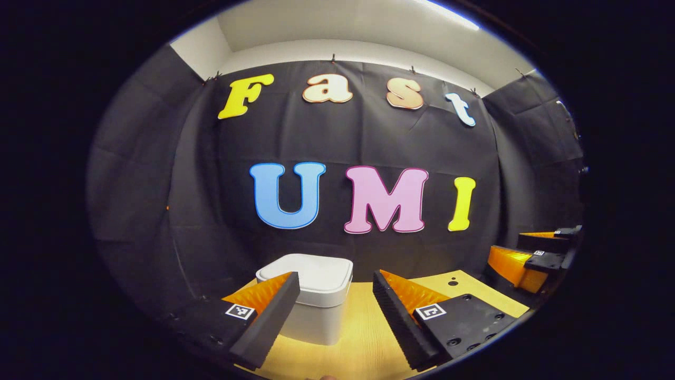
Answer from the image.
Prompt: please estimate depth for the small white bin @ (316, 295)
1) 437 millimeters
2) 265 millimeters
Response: 2

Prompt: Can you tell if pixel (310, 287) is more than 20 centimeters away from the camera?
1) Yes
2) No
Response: 1

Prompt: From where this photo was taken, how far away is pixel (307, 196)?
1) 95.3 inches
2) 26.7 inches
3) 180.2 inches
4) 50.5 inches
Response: 2

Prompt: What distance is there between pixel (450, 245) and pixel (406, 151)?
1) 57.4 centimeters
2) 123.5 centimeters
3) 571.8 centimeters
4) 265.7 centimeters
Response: 1

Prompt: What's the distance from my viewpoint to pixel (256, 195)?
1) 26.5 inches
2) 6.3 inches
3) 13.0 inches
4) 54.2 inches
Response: 1

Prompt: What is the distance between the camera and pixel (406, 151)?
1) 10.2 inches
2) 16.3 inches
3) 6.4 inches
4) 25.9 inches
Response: 4

